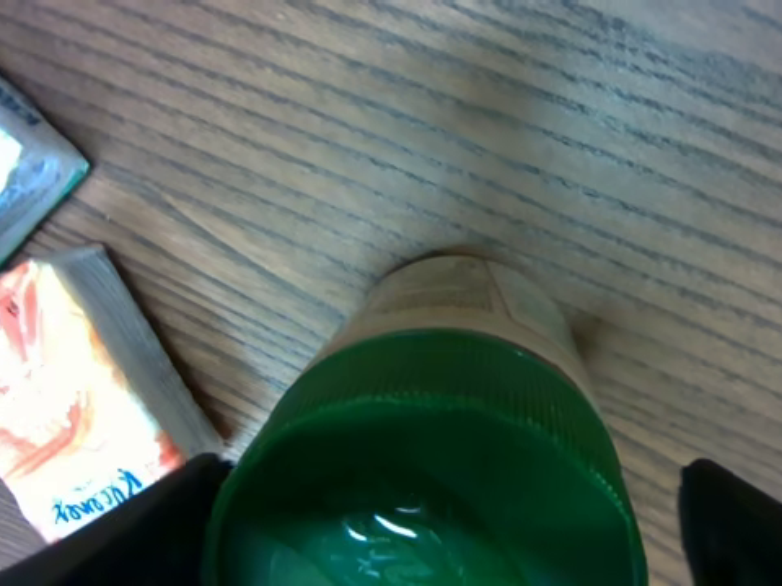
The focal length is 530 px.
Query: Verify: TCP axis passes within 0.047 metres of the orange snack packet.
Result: No.
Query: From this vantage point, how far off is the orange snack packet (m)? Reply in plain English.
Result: It's about 0.141 metres away.
